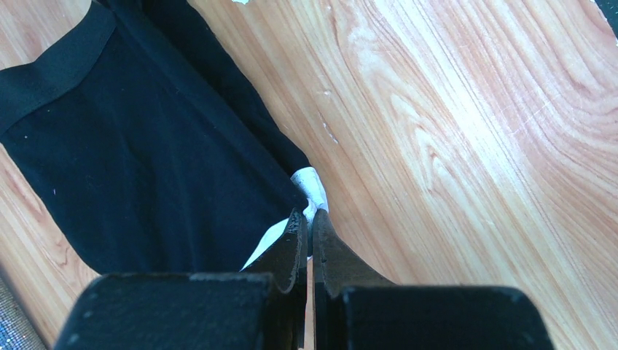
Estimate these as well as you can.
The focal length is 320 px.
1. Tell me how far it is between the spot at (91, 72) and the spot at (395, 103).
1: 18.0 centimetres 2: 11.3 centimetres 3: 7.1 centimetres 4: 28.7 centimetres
1
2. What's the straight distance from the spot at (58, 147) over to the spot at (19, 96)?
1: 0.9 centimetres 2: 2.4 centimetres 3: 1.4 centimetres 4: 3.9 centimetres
4
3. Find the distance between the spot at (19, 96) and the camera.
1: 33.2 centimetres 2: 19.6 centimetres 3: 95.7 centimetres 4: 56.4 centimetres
2
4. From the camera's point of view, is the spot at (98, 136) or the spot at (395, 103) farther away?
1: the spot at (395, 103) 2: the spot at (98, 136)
2
